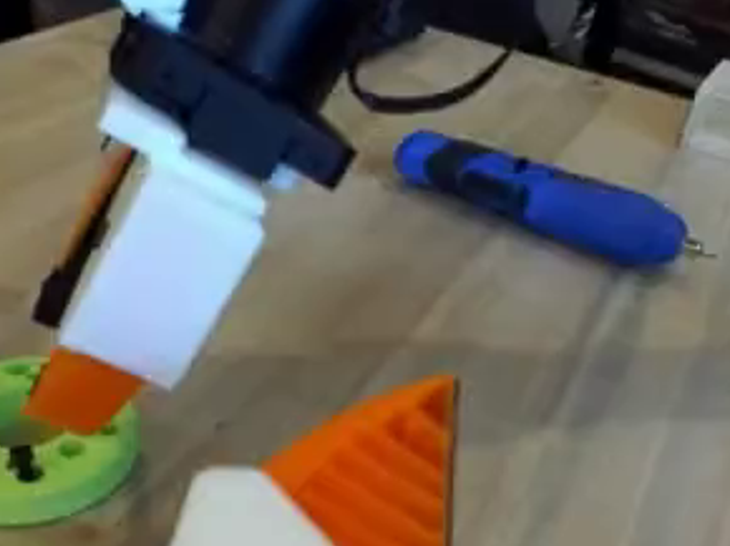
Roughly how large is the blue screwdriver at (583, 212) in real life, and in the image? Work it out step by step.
Physical span: about 22.5 cm
Opposite edges: (400, 147), (704, 255)
Span in pixels = sqrt((704 - 400)^2 + (255 - 147)^2) = 323 px
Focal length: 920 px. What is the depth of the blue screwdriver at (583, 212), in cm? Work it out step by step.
Distance from the camera = focal length * physical span / span in pixels = 920 * 22.5 / 323 = 64.1 cm
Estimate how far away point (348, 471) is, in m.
0.138
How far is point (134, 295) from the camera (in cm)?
26.5
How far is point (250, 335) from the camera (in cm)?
48.2
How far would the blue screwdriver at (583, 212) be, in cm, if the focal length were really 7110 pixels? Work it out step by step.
Distance from the camera = focal length * physical span / span in pixels = 7110 * 22.5 / 323 = 495.3 cm
